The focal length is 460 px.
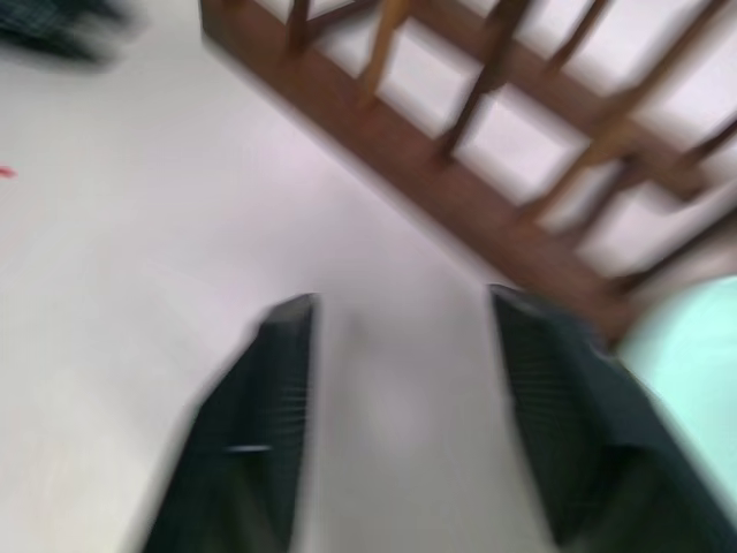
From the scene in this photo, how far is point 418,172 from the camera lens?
6.43 inches

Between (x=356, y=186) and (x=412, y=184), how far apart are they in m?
0.023

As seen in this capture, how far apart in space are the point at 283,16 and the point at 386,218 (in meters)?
0.097

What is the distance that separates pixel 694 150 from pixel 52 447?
24.3cm

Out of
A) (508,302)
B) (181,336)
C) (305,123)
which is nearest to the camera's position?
(508,302)

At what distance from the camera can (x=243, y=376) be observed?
7.1cm

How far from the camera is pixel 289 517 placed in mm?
77

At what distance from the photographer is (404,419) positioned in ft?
0.406

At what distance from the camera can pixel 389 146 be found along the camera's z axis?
16.6 cm

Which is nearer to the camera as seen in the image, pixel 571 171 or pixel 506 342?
pixel 506 342

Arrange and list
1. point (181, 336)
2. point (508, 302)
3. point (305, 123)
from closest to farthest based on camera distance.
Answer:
point (508, 302) < point (181, 336) < point (305, 123)

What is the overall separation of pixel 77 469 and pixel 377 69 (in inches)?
5.85

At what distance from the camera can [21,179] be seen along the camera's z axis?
0.148 m

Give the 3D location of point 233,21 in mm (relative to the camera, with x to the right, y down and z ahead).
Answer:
(-53, -103, 182)

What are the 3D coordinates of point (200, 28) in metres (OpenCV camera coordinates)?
(-0.073, -0.110, 0.200)

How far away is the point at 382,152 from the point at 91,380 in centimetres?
11.9

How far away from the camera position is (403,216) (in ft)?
0.570

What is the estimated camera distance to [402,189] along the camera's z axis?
0.567ft

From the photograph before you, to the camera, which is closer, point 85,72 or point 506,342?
point 506,342

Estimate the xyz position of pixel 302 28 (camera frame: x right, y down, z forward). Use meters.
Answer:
(-0.024, -0.095, 0.174)

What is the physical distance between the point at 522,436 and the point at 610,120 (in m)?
0.092

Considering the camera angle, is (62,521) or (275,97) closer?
(62,521)

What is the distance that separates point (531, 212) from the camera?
0.156 m
